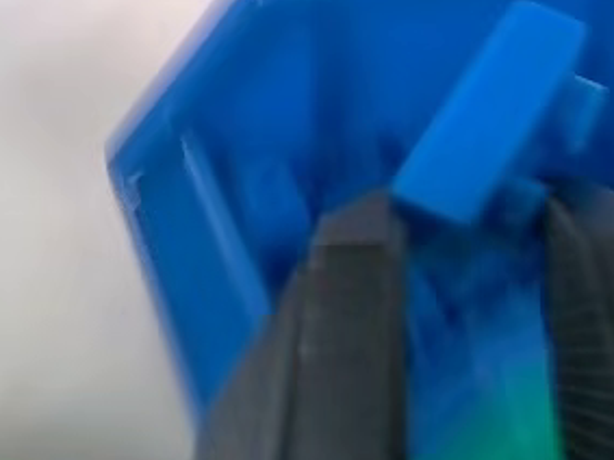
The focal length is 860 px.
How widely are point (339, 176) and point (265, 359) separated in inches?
7.03

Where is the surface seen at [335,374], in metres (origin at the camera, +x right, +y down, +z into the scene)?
(0.002, 0.011, 0.065)

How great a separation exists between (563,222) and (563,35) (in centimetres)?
3.3

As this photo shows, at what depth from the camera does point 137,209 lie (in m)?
0.202

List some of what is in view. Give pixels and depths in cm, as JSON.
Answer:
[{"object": "small studded blue block", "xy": [487, 135], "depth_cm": 9.3}]

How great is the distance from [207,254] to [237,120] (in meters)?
0.055

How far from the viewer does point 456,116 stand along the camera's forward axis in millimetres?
97

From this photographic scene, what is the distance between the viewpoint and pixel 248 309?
156mm

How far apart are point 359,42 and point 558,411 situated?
0.156 m

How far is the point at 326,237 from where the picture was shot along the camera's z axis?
0.081 metres

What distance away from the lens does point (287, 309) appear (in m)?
0.073

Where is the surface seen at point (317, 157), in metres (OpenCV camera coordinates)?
(0.003, -0.021, 0.240)

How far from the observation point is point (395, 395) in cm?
6.4

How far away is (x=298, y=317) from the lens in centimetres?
7.1

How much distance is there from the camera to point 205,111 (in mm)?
213
